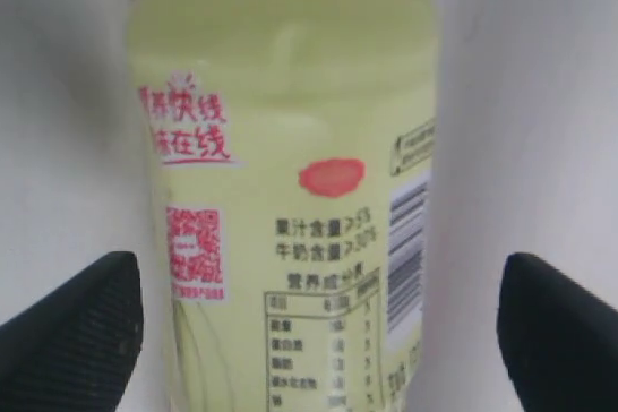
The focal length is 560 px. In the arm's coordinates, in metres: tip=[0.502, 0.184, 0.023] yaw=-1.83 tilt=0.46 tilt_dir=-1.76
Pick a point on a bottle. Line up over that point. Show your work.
Bottle: pixel (288, 205)
Going straight down, the gripper lands at: (316, 287)
Gap right in the image ≈ -0.012 m
Gap up in the image ≈ 0.027 m
Image right, in the arm's axes = (cos(yaw), sin(yaw)) = (cos(-1.83), sin(-1.83)) = (-0.256, -0.967)
Image up, in the arm's axes = (-sin(yaw), cos(yaw)) = (0.967, -0.256)
Move = gap right * image right + gap up * image up = -0.012 * (-0.256, -0.967) + 0.027 * (0.967, -0.256) = (0.029, 0.005) m
Goal = tip + move = (0.502, 0.184) + (0.029, 0.005) = (0.531, 0.189) m
Distance to move = sqrt(0.029^2 + 0.005^2) = 0.029 m
Lined up already (within 0.02 m)? 0.029 >= 0.02, so no
